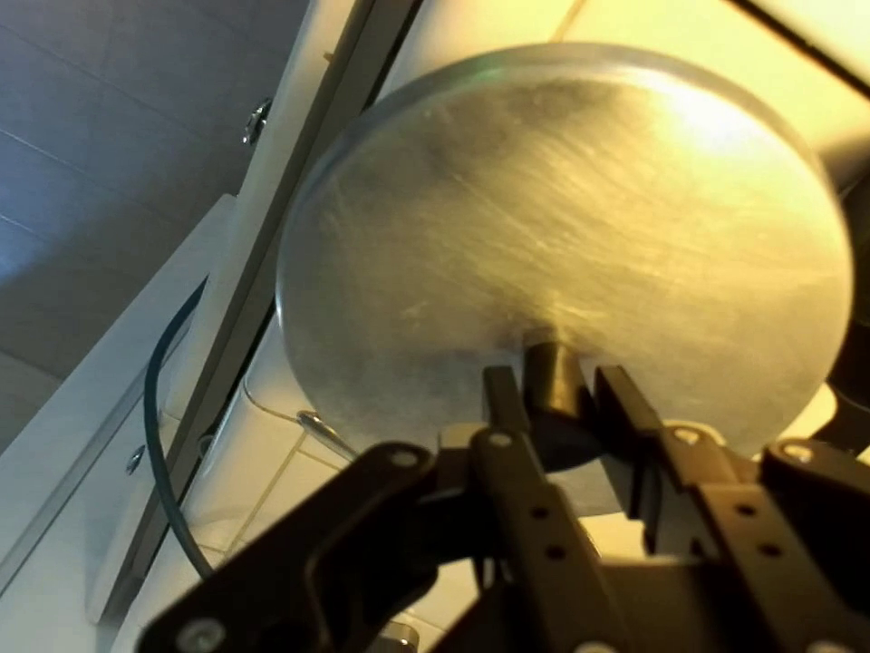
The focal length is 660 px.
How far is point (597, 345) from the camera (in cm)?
17.7
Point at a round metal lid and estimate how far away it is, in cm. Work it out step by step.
Position in the image: (562, 217)
Endpoints: (280, 246), (850, 248)
Size in the image = sqrt((850 - 280)**2 + (248 - 246)**2) = 570 px
True size ~ 13.8 cm
Depth = focal length * true size / size in the image = 660 * 13.8 / 570 = 16.0 cm
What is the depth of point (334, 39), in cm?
27.7
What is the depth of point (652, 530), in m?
0.130
